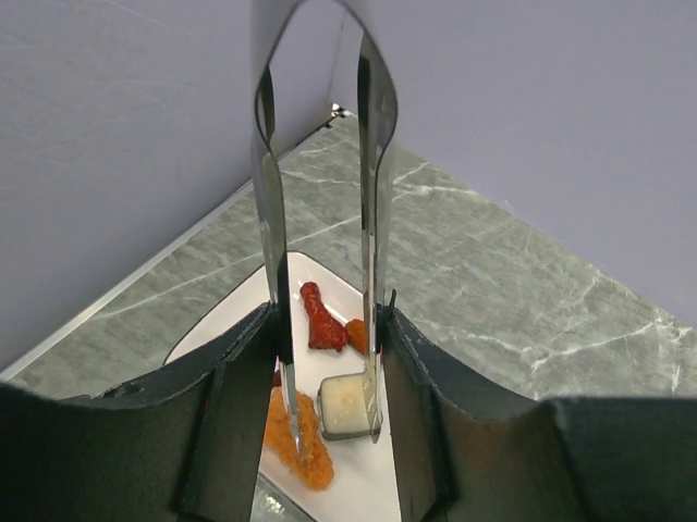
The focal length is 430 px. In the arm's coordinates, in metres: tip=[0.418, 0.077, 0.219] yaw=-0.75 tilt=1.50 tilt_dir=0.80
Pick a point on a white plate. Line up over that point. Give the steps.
White plate: pixel (362, 494)
Where the gripper would land: (284, 432)
Error right in the picture: about 0.059 m
Error up in the picture: about -0.031 m
Picture right, in the arm's axes = (cos(yaw), sin(yaw)) = (cos(-0.75), sin(-0.75)) = (0.732, -0.682)
Picture up, in the arm's axes = (-sin(yaw), cos(yaw)) = (0.682, 0.732)
Move = error right * picture right + error up * picture up = 0.059 * (0.732, -0.682) + (-0.031) * (0.682, 0.732) = (0.022, -0.063) m
Target = tip + move = (0.418, 0.077) + (0.022, -0.063) = (0.440, 0.014) m
Length of the move = sqrt(0.022^2 + (-0.063)^2) = 0.067 m
Lined up already (within 0.02 m)? 0.067 >= 0.02, so no
